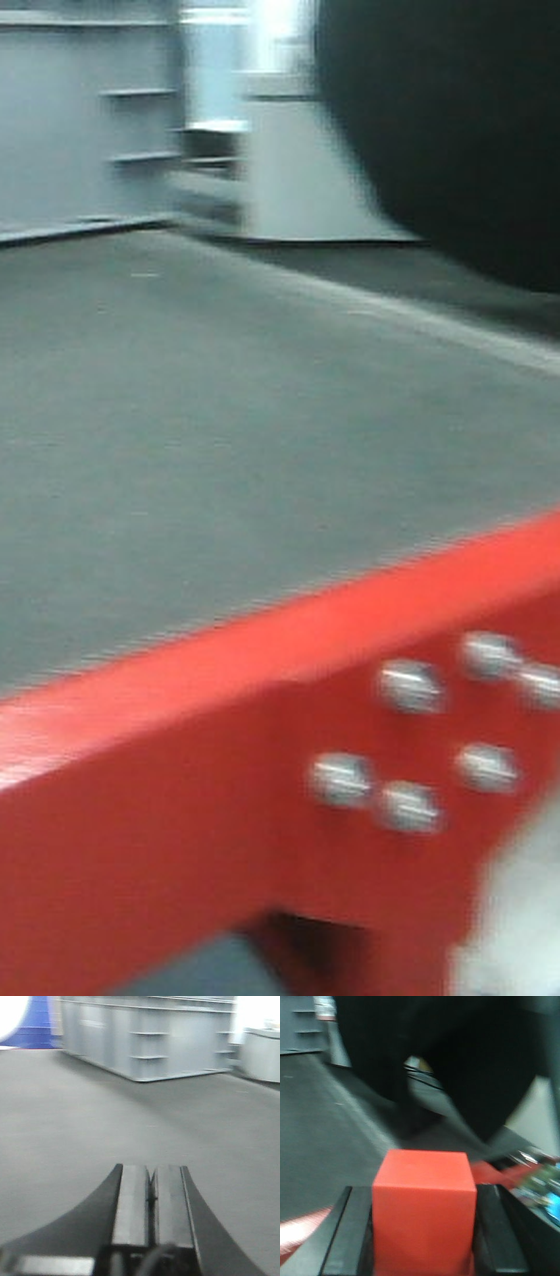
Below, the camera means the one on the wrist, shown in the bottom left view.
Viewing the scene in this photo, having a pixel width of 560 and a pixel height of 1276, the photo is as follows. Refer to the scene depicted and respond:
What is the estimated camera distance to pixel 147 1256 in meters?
0.06

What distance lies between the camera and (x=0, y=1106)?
55.5 centimetres

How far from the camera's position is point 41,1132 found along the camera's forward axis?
0.46 metres

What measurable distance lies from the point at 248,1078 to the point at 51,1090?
0.58 m

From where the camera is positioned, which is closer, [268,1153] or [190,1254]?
[190,1254]

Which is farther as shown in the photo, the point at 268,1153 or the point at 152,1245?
the point at 268,1153

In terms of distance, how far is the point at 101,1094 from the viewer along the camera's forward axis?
671mm

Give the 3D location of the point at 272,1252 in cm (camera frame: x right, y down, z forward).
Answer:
(11.5, 10.2, 25.7)

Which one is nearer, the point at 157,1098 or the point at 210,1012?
the point at 157,1098

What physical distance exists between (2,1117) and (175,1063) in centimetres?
47.6

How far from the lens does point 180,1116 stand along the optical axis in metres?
0.56

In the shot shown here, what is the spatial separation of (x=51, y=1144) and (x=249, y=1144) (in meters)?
0.31

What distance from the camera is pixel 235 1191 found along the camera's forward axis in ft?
1.12

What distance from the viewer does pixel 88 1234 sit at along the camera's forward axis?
68 mm

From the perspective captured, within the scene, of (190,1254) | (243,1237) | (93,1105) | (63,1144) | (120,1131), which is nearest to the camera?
(190,1254)

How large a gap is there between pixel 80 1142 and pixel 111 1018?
1.515ft

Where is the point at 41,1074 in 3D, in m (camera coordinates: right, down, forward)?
(-0.271, -0.170, 0.796)

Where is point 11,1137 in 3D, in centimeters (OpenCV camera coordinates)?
(-19.2, 0.3, 43.7)

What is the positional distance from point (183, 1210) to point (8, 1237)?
226mm

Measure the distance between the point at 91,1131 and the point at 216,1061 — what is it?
1.820 ft

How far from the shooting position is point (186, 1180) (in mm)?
99

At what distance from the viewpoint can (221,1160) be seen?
1.346ft

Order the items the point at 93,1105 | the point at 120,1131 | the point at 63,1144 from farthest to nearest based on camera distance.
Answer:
1. the point at 93,1105
2. the point at 120,1131
3. the point at 63,1144
